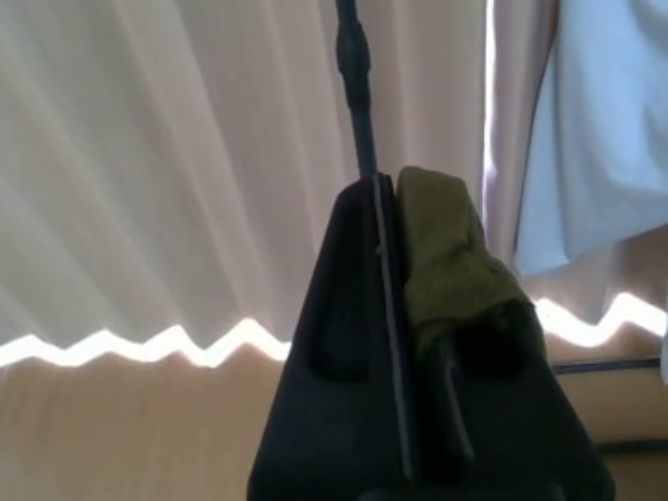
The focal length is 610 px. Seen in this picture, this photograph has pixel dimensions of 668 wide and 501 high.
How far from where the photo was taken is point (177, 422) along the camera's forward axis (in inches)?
50.00

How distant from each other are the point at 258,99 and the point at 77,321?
29.03 inches

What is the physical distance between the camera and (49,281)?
3.922 ft

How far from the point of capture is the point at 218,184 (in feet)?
3.221

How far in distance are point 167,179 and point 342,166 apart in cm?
31.4

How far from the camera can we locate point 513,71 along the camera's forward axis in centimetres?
76.5

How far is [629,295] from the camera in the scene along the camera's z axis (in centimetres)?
121.5

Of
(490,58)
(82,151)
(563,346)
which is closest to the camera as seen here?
(490,58)

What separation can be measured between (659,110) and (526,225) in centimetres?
32.6

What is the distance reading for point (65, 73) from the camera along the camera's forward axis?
0.827 meters

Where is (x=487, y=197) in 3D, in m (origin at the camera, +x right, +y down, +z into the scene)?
(0.244, -0.085, 0.965)

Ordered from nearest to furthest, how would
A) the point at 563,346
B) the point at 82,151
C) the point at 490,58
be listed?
the point at 490,58 < the point at 82,151 < the point at 563,346

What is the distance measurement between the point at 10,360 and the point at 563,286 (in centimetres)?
123.1

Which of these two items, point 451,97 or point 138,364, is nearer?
point 451,97

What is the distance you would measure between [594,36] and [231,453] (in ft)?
3.201

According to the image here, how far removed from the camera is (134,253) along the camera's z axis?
111.9 cm

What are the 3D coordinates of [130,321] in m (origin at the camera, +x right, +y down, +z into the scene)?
(-0.435, 0.152, 1.312)

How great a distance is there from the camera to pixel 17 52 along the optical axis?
2.592 ft

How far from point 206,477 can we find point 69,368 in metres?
0.442

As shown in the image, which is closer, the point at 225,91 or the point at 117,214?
the point at 225,91

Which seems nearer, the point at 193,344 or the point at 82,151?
the point at 82,151

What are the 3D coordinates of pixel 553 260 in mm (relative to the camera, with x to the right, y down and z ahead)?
(360, 17, 987)

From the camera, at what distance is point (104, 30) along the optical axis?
31.40 inches
